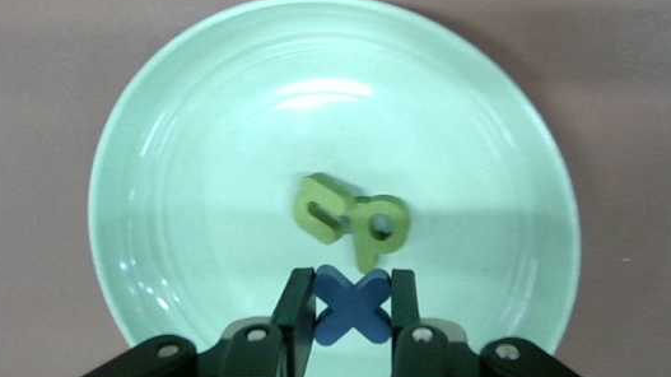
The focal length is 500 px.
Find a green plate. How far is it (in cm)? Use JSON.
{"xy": [283, 88], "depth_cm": 20.6}
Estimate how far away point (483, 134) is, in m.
0.194
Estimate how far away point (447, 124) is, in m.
0.199
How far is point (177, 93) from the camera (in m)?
0.203
